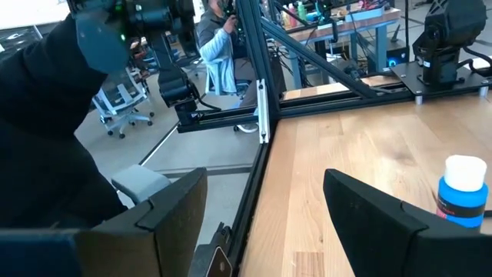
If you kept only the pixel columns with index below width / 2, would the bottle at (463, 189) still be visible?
no
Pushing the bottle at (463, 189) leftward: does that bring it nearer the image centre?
yes
